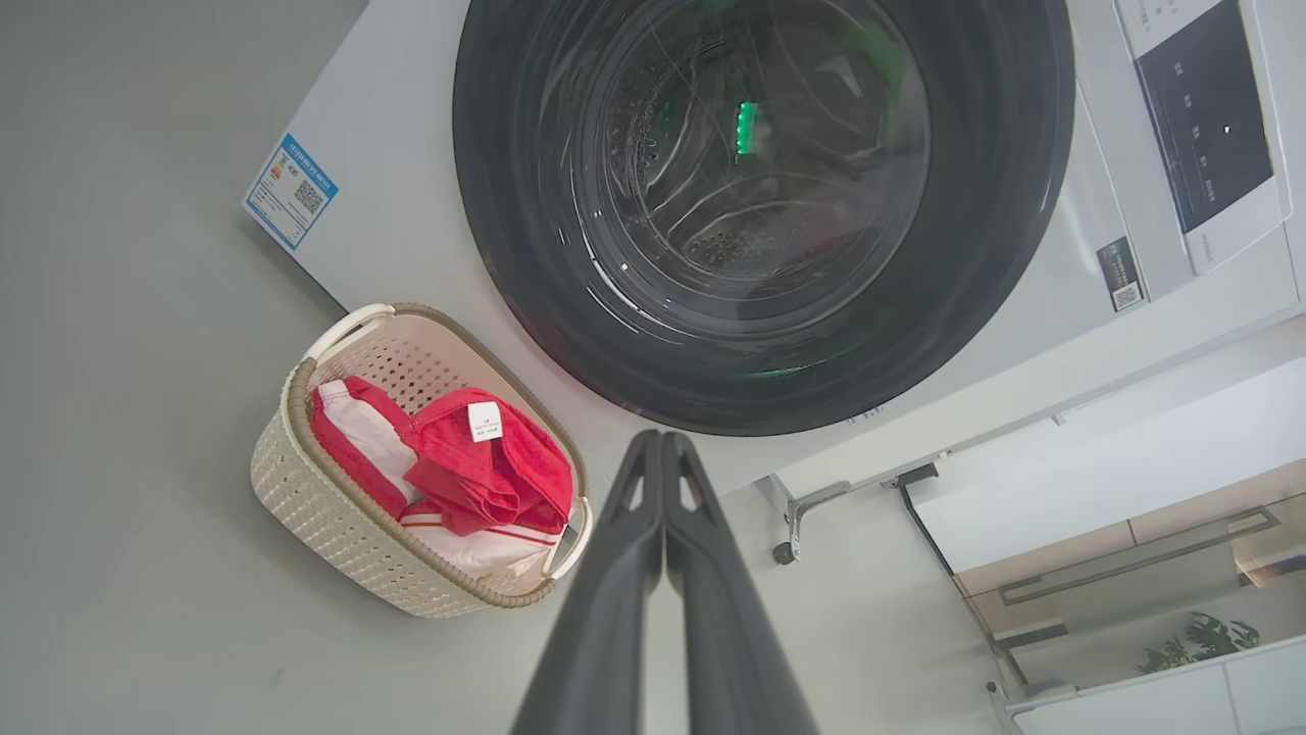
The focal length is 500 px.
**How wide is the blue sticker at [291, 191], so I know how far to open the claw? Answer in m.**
0.08 meters.

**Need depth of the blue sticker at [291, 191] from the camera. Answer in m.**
0.52 meters.

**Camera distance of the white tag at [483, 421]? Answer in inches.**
16 inches.

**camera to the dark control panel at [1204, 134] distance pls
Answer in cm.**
37 centimeters.

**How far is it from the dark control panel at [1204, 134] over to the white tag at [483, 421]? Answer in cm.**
62 centimeters.

